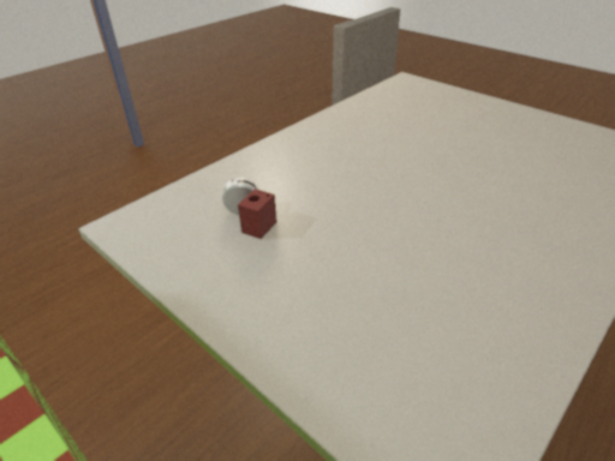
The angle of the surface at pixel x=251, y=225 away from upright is 0 degrees.
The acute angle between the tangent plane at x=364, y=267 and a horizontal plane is 0 degrees.
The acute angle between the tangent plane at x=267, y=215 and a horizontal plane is 90 degrees.
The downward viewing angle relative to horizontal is 39 degrees.
